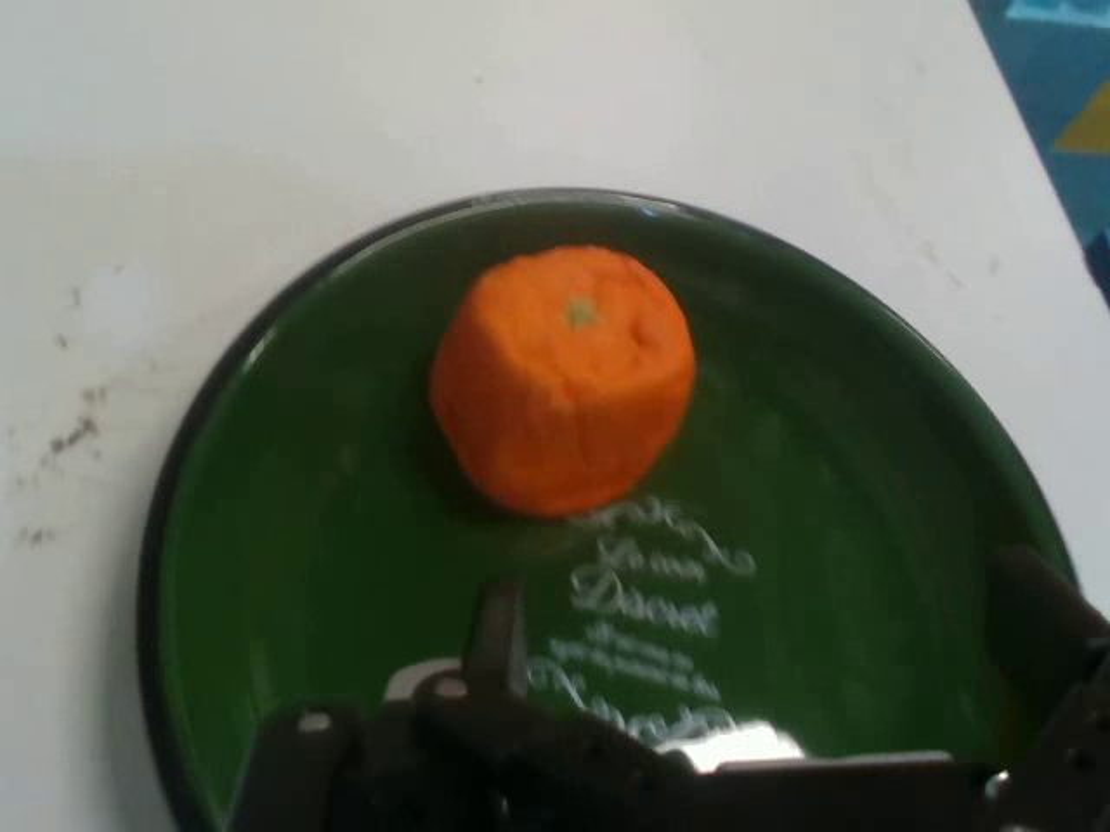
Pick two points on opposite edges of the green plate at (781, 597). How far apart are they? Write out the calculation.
Real size ~ 22.1 cm
Edge pixels: (148, 529), (1019, 455)
Apparent size = sqrt((1019 - 148)**2 + (529 - 455)**2) = 874 px
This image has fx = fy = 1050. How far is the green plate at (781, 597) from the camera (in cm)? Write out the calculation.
Distance = focal length * real size / apparent size = 1050 * 22.1 / 874 = 26.6 cm
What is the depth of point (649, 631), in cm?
26.4
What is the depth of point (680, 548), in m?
0.28
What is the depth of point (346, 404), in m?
0.27
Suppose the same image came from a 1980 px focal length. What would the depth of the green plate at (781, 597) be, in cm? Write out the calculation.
Distance = focal length * real size / apparent size = 1980 * 22.1 / 874 = 50.1 cm
